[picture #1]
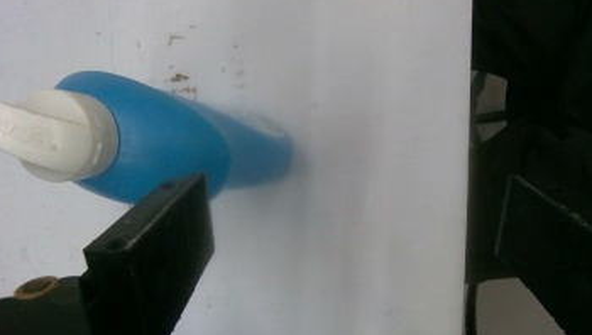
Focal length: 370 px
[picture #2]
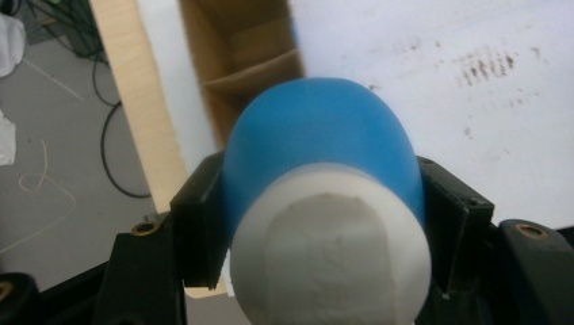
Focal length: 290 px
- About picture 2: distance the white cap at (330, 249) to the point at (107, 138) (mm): 1372
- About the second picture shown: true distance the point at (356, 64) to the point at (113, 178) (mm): 1168
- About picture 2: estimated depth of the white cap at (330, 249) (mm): 57
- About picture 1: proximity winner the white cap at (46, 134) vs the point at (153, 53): white cap at (46, 134)
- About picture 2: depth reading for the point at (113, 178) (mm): 1217
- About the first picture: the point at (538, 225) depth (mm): 80
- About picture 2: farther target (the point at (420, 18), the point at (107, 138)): point at (107, 138)
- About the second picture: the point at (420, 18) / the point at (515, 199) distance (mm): 282
